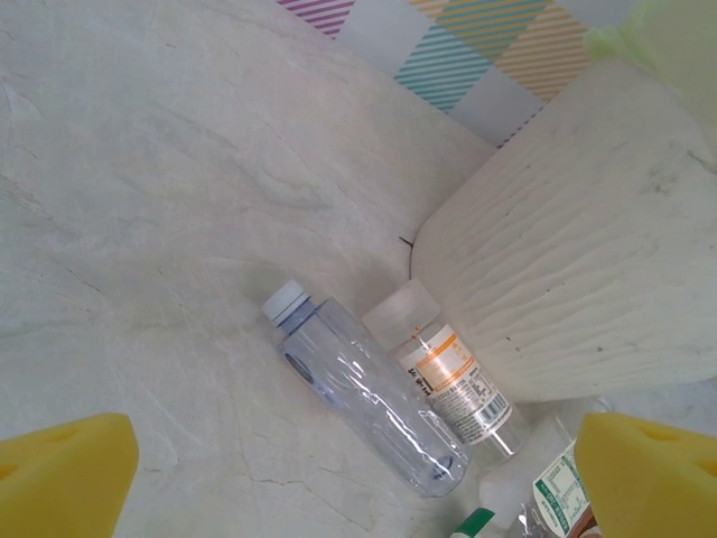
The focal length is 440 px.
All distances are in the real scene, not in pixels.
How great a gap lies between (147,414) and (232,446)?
0.187ft

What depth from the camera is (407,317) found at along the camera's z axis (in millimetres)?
338

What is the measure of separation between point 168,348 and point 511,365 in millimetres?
256

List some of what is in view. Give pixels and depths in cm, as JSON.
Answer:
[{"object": "green-labelled bottle", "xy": [555, 498], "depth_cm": 31.2}]

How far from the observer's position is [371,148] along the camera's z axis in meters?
0.47

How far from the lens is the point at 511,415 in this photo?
334 millimetres

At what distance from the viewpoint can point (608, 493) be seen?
8.3 centimetres

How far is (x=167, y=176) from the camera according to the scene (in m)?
0.34

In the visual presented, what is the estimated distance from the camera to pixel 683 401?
22.02 inches

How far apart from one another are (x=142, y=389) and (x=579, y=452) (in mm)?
258

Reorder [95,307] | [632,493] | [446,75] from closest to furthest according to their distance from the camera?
[632,493] → [95,307] → [446,75]

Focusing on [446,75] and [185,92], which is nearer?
[185,92]

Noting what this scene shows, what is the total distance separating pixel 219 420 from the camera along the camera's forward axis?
0.944ft

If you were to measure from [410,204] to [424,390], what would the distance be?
8.13 inches

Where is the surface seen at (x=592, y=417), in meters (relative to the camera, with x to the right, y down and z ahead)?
(0.049, 0.030, 0.089)

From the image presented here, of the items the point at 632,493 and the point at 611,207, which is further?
the point at 611,207

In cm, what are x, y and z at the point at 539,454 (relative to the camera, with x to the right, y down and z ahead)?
(14.7, 14.5, 34.4)

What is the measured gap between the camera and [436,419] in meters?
0.31
